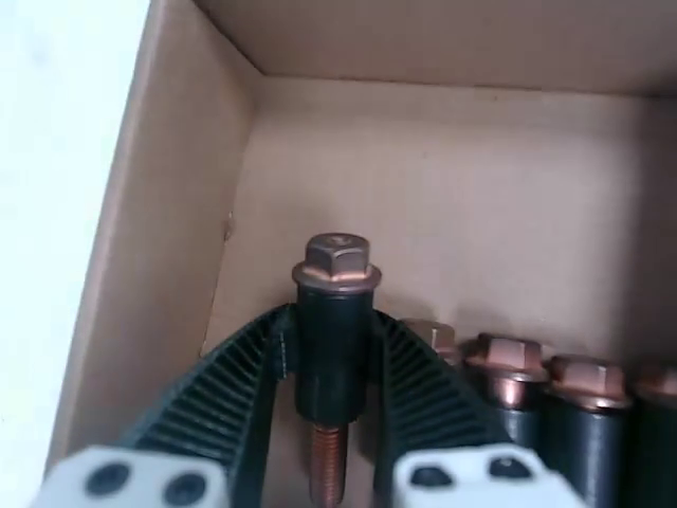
Query: Can you tell if the point at [252, 363] is closer to the camera than the point at [234, 302]? (Y/N)
Result: Y
Query: Depth of the point at [561, 328] from the viewer? Round it.
Result: 5 inches
Query: How far is the point at [565, 125] beyond the point at [77, 405] as seen from the camera? Round it.
Result: 1 inch
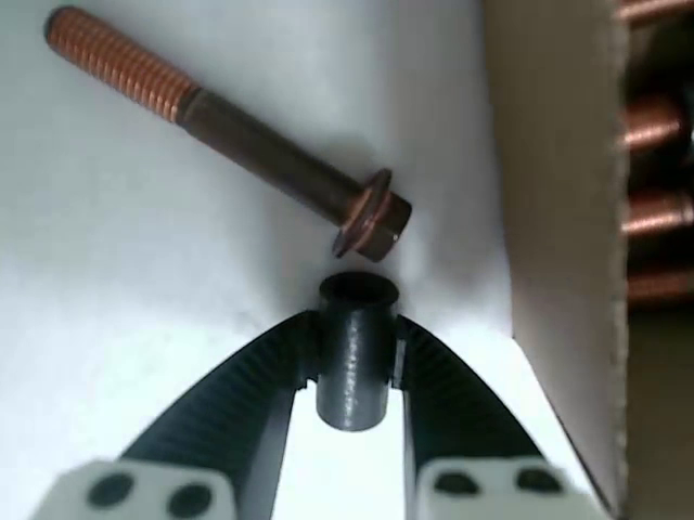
Query: Can you tell if the point at [175, 200] is closer to the camera than the point at [675, 466]? (Y/N)
Result: N
Query: Depth of the point at [427, 429] from the viewer? Round it.
Result: 3 inches
Query: How far is the point at [116, 327] beyond the point at [305, 76] as seen from the camera? Round it.
Result: 1 inch
